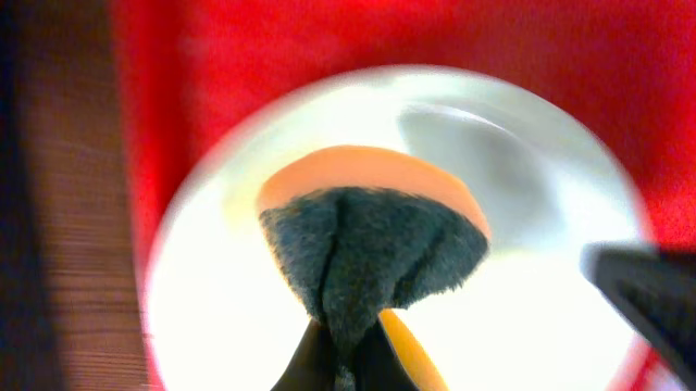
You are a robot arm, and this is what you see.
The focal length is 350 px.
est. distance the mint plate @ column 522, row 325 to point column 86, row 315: 19 cm
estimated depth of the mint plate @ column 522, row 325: 16 cm
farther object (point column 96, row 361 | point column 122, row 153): point column 96, row 361
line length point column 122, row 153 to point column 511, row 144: 15 cm
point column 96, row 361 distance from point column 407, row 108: 17 cm
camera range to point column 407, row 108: 13 cm
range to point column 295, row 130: 13 cm
